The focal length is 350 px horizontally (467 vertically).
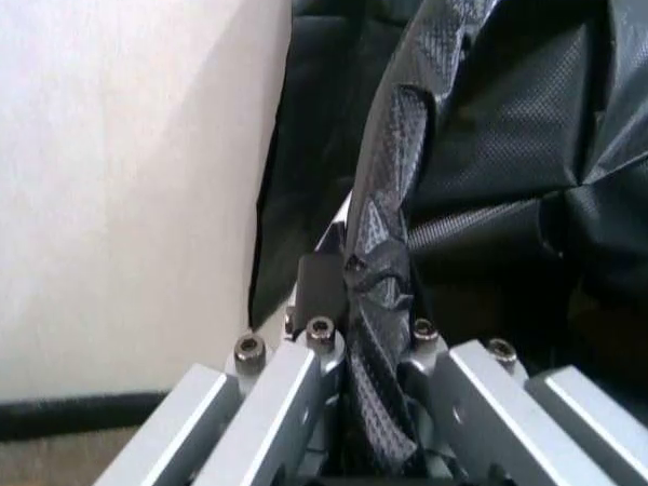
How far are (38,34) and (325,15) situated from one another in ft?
0.712

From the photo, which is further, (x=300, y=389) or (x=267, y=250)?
(x=267, y=250)

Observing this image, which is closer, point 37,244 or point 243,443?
point 243,443

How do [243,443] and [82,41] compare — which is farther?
[82,41]

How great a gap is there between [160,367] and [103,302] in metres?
0.101

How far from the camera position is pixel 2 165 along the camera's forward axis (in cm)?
29.4

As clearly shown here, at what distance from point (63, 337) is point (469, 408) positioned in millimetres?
452

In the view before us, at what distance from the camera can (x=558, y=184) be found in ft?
0.486

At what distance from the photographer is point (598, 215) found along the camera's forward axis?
15.2 cm

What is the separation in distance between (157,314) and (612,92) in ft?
1.389

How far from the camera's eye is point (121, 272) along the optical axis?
0.371m

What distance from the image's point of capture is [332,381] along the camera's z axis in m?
0.091

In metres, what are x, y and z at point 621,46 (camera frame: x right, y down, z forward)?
(0.111, -0.055, 0.132)

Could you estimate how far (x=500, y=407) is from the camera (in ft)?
0.219

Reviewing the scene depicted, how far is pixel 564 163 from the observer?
145 mm

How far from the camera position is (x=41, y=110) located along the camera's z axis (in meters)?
0.284

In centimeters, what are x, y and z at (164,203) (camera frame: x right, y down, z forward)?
(-15.9, -2.9, 34.9)
